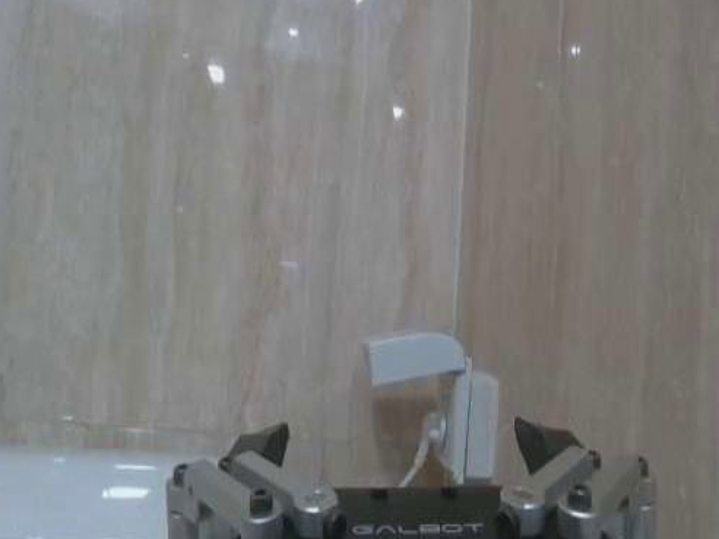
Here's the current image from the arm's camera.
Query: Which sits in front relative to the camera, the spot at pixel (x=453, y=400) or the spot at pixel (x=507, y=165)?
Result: spot at pixel (x=453, y=400)
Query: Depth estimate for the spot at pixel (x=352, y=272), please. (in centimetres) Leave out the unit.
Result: 61
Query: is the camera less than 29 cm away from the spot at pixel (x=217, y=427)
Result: No
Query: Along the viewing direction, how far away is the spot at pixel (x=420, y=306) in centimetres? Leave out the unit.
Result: 62
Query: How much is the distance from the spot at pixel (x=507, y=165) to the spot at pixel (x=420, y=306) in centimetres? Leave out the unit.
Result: 18
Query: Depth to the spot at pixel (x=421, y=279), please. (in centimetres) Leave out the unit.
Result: 62
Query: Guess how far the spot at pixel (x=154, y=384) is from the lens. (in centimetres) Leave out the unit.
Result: 56
